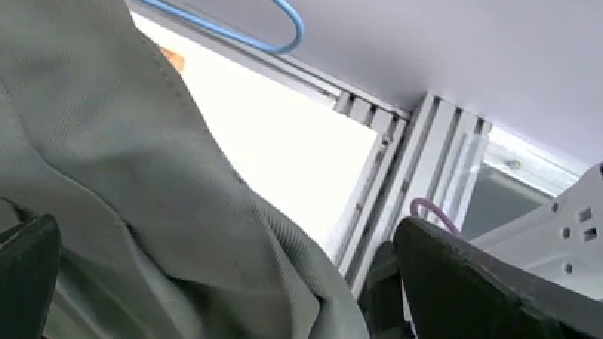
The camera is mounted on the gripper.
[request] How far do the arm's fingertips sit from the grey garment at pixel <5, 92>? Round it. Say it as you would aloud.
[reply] eight centimetres
